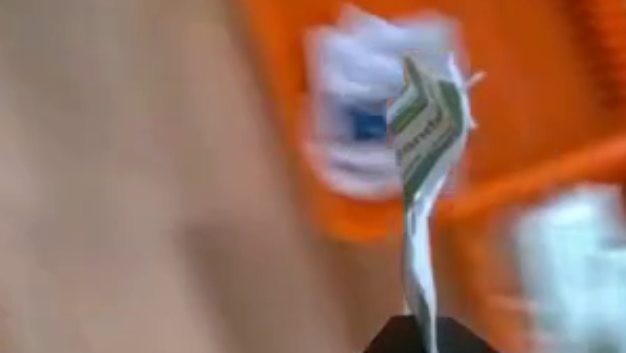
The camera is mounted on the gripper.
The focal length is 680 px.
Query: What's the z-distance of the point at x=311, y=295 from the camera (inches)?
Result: That's 10 in.
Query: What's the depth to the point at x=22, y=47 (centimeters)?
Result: 24 cm or so.
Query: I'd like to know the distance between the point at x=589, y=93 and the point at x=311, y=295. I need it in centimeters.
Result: I get 14 cm.
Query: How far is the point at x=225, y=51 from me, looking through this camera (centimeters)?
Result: Looks like 26 cm.
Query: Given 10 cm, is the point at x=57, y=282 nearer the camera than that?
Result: No.
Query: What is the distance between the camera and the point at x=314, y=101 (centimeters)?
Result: Estimated at 25 cm.
